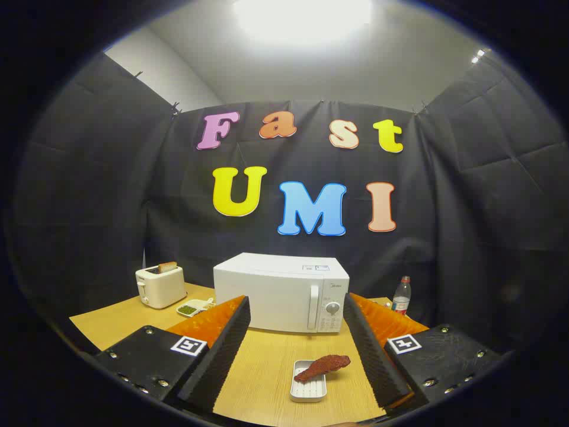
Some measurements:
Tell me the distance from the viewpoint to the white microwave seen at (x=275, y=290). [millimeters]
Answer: 503 millimeters.
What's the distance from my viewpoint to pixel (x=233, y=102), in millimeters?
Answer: 1158 millimeters.
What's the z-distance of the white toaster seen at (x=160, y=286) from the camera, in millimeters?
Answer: 578 millimeters.
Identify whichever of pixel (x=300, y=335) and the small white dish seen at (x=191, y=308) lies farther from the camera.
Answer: The small white dish seen at (x=191, y=308).
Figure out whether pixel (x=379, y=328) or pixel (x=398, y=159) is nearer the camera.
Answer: Pixel (x=379, y=328).
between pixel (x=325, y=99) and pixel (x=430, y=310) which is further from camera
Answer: Pixel (x=325, y=99).
